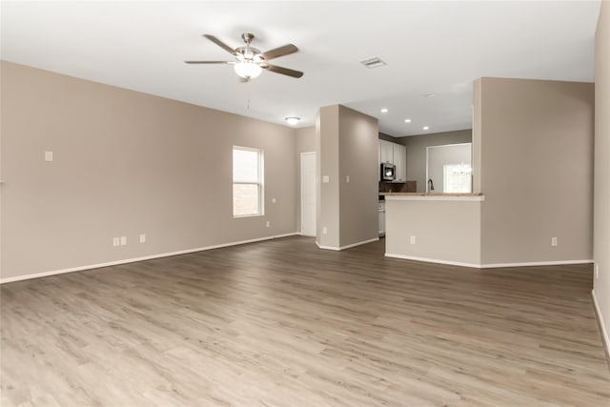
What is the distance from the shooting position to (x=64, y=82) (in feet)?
15.1

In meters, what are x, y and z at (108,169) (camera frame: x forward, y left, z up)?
(5.06, 2.91, 0.51)

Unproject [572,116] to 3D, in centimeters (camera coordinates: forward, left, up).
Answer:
(489, -381, 124)

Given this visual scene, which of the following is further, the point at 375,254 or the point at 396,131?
the point at 396,131

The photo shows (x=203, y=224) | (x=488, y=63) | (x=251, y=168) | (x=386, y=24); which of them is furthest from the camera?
(x=251, y=168)

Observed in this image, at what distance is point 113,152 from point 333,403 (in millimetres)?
4852

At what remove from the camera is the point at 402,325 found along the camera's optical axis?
2752 mm

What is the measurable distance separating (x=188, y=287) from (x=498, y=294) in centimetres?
337

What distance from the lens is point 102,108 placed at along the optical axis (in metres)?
4.98

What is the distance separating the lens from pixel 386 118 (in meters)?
7.47

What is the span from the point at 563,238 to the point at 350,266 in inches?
122

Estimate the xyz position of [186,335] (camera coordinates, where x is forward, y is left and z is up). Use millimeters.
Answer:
(2580, 894, -998)

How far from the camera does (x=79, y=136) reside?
475 cm

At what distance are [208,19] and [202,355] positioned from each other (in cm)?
285

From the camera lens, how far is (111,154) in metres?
5.10

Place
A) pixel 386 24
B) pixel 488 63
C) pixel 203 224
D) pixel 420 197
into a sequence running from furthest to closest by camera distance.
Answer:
pixel 203 224 → pixel 420 197 → pixel 488 63 → pixel 386 24

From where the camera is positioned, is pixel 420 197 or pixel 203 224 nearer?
pixel 420 197

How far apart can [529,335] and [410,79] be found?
361 cm

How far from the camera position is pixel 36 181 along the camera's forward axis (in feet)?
14.3

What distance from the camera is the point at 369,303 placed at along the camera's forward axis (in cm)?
331

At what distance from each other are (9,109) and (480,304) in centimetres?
569

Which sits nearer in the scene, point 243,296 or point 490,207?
point 243,296

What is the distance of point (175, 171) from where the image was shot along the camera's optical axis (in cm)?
596
